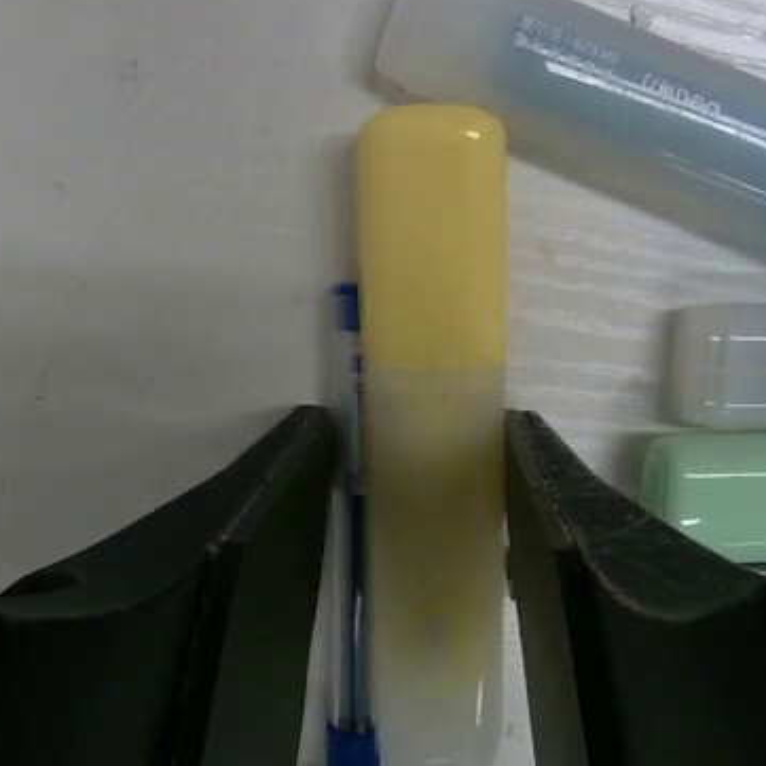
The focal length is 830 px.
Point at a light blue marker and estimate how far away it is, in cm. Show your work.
Position in the image: (716, 157)
Edges: (685, 192), (735, 68)
Size in the image = sqrt((735 - 685)^2 + (192 - 68)^2) = 134 px
True size ≈ 2.2 cm
Distance = focal length * true size / size in the image = 830 * 2.2 / 134 = 13.6 cm
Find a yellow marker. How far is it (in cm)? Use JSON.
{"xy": [430, 348], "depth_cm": 13.3}
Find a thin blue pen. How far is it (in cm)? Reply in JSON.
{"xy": [345, 748], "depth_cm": 15.4}
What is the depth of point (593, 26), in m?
0.134
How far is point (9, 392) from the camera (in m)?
0.146
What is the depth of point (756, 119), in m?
0.135
